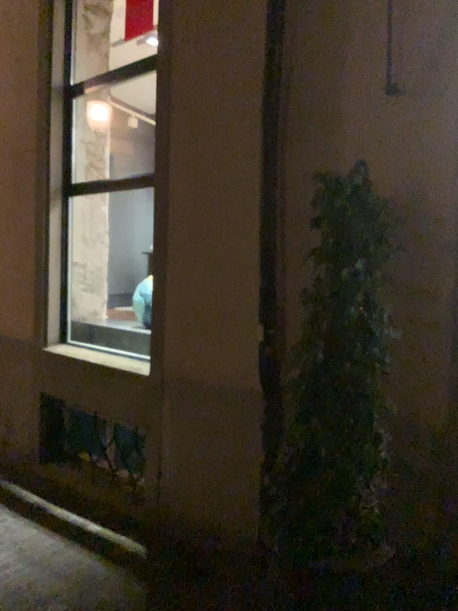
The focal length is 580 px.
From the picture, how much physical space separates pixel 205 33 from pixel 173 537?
10.5 feet

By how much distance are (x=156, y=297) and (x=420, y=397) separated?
1.83 meters

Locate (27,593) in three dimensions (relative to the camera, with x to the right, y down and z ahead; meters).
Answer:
(-1.08, 1.55, 3.18)

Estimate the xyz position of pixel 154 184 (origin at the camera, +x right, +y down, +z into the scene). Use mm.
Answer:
(-510, -823, 3928)

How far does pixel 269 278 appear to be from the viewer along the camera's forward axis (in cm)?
338

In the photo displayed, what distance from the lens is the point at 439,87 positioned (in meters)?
2.68

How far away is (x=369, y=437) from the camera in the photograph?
2501 millimetres

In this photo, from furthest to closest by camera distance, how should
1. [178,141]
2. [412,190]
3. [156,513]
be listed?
[156,513]
[178,141]
[412,190]

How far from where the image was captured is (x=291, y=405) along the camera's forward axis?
266cm

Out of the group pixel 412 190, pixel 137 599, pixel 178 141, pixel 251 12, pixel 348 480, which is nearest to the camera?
pixel 348 480

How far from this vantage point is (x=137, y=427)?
4.10 metres

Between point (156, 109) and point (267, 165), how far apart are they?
1016 mm

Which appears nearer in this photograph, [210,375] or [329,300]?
[329,300]

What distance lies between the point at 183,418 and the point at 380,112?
2.20 metres

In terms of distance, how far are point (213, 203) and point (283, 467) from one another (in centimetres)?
168

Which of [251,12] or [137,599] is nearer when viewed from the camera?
[137,599]

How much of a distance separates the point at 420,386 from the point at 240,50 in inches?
85.9

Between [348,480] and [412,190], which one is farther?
[412,190]

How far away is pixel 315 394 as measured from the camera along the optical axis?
103 inches

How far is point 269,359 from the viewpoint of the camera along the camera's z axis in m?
3.29

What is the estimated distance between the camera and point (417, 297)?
2800mm

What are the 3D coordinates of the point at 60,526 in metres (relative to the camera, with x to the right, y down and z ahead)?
(-1.16, 1.52, 4.05)

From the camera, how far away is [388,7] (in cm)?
282
